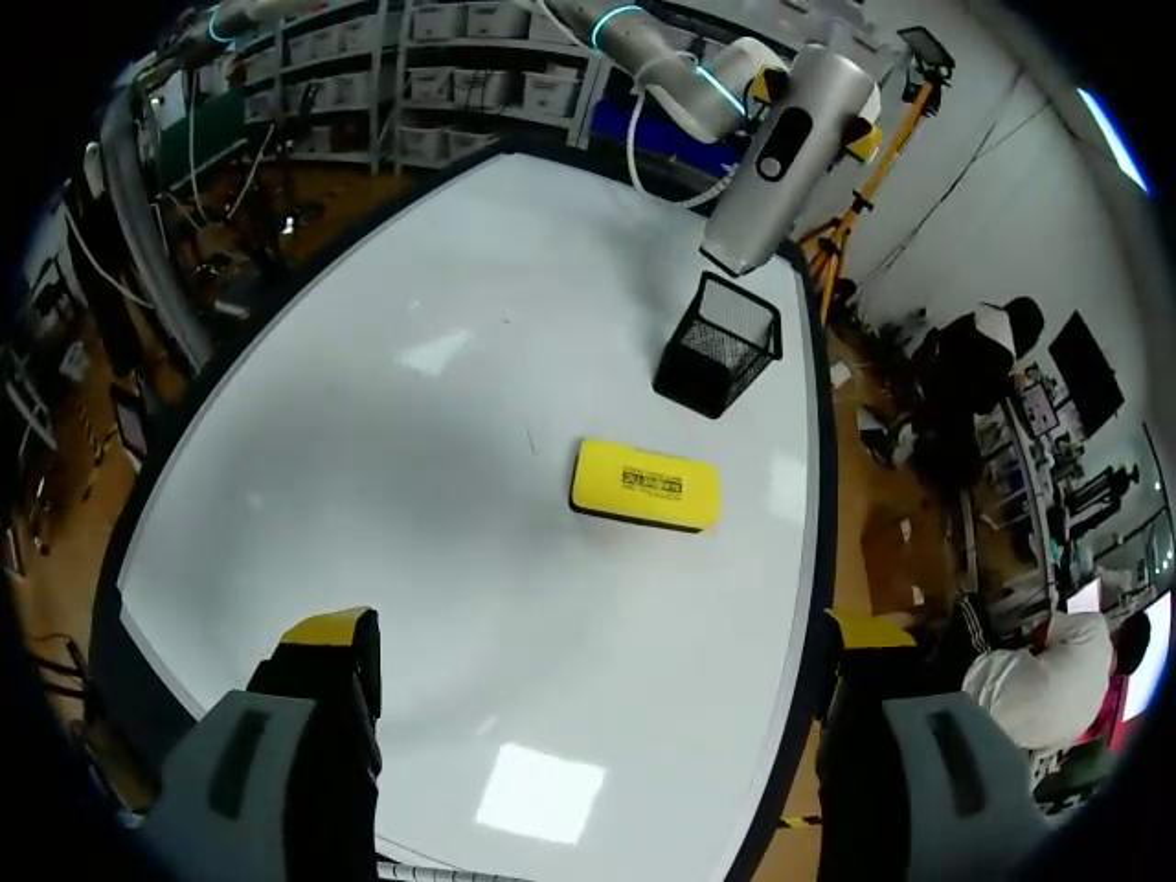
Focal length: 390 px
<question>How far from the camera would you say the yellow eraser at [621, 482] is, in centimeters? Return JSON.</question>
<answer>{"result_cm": 27.4}</answer>
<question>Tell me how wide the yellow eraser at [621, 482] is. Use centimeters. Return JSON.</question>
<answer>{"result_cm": 5.2}</answer>
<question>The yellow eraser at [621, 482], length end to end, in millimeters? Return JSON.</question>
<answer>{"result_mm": 109}</answer>
